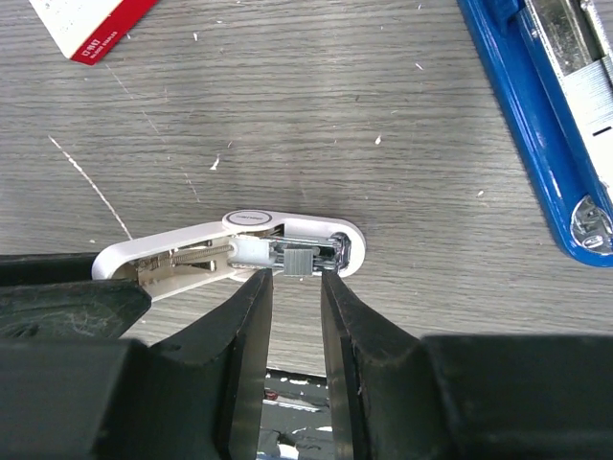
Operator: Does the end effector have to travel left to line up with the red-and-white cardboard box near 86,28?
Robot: yes
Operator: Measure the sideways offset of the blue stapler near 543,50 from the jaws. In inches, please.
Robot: right by 3.1in
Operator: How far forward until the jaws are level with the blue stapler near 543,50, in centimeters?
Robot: 3.7cm
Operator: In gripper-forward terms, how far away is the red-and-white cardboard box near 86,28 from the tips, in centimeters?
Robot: 9.1cm
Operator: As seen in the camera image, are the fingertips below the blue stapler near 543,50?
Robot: yes
